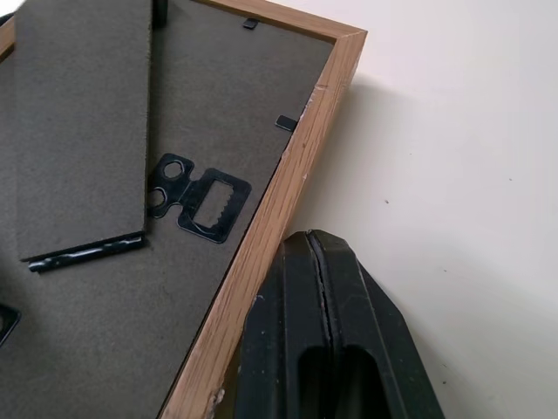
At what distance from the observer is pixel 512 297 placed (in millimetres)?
104

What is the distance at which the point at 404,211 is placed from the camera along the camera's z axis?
120 millimetres

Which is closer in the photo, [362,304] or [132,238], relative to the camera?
[362,304]

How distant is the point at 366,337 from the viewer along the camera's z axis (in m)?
0.058

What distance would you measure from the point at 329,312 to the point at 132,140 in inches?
3.13

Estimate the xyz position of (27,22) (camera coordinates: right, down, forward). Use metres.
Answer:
(-0.089, -0.068, 0.123)

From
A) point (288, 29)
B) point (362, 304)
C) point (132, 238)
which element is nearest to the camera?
point (362, 304)

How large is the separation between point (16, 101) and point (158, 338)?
0.091m

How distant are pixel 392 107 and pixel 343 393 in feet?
0.387

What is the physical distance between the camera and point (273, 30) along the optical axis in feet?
0.427

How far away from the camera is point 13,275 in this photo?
0.280 feet

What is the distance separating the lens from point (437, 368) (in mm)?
96

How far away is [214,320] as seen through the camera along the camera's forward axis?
3.02 inches

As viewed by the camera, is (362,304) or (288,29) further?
(288,29)

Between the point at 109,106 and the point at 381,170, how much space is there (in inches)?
3.80

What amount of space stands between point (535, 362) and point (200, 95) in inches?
5.17

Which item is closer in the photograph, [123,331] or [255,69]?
[123,331]

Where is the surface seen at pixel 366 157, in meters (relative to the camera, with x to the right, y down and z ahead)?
(0.035, -0.020, 0.131)

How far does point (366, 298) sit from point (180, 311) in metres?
0.046

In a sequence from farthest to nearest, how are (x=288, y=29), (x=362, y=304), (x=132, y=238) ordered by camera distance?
(x=288, y=29), (x=132, y=238), (x=362, y=304)

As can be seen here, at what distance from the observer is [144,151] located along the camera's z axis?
0.104m

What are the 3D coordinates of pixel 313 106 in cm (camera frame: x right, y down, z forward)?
(1.2, -3.3, 10.9)

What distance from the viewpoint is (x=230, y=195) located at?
10.0 centimetres
